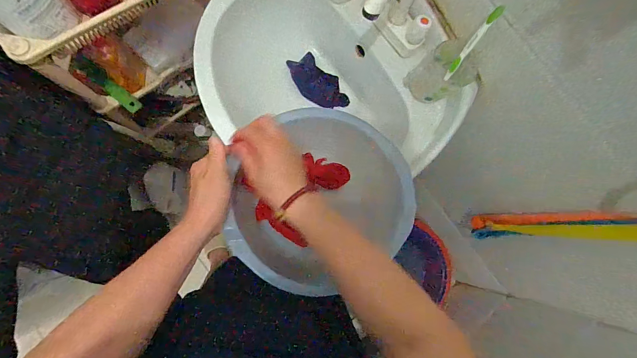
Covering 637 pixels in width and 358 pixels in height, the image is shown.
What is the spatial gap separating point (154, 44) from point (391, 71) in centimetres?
54.5

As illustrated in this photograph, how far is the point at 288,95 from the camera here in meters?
0.753

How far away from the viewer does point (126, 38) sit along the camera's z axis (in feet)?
2.303

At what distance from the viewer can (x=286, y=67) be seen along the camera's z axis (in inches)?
28.87

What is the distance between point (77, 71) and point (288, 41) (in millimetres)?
438

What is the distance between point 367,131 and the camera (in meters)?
0.484

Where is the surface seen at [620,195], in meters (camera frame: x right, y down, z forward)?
(0.510, 0.028, 0.553)

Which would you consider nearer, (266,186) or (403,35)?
(266,186)

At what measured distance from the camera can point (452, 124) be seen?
0.610 metres

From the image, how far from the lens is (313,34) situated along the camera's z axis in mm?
699

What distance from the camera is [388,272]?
18.60 inches

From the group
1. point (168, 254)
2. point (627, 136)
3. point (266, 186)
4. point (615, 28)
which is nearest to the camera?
point (168, 254)

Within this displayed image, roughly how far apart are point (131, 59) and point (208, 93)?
311mm

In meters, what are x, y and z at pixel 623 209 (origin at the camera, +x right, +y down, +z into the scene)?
(0.501, 0.051, 0.538)

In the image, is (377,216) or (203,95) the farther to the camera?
(203,95)

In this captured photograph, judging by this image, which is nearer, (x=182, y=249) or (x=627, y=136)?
(x=182, y=249)

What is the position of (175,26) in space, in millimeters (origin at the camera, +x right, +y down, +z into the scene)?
(-332, -354, 729)

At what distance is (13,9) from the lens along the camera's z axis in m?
0.466

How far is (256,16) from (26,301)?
64.8 cm

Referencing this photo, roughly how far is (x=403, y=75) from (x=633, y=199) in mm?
425

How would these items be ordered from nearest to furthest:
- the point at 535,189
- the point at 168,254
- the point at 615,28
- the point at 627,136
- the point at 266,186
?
the point at 168,254
the point at 266,186
the point at 615,28
the point at 627,136
the point at 535,189

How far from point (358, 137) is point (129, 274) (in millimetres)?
349

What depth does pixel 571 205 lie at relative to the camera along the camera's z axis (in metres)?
0.631
